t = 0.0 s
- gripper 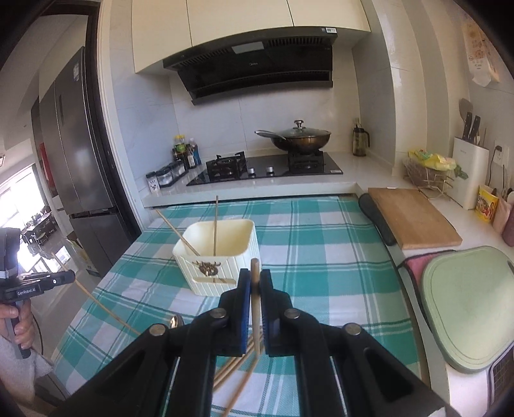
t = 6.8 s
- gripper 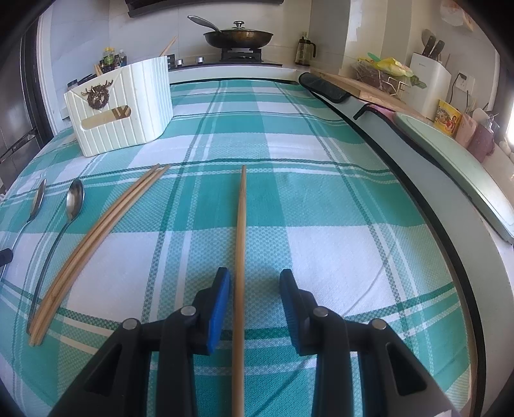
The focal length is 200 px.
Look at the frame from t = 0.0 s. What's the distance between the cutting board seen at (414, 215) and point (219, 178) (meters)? 0.846
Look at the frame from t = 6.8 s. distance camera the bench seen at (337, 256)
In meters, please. 0.138
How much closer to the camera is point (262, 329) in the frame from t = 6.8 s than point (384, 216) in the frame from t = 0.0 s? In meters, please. 0.353
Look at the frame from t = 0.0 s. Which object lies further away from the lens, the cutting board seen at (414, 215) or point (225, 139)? point (225, 139)
